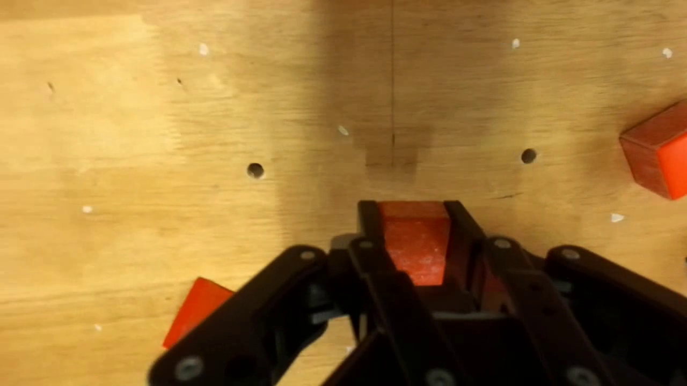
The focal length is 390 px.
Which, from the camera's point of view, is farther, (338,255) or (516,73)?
(516,73)

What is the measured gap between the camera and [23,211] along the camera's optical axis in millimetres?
230

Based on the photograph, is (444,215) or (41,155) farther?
(41,155)

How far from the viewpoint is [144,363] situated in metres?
0.278

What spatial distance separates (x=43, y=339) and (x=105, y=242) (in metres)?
0.093

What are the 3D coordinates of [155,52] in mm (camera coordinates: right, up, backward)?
(-96, 72, -200)

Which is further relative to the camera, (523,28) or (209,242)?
(209,242)

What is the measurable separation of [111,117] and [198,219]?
0.237 ft

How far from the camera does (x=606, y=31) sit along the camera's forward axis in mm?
205

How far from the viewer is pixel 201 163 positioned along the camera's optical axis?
22.3cm

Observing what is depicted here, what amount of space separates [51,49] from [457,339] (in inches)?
9.00

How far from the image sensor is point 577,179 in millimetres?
237

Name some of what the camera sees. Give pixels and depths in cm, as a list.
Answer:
- boxy red block (416,247): 15.4 cm

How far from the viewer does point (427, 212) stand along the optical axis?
6.12 inches

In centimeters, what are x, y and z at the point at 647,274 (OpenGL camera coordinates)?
(20.5, -5.4, -26.7)

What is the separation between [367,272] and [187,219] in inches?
6.46

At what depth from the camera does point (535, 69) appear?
0.691 ft

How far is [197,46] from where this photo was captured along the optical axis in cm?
19.9
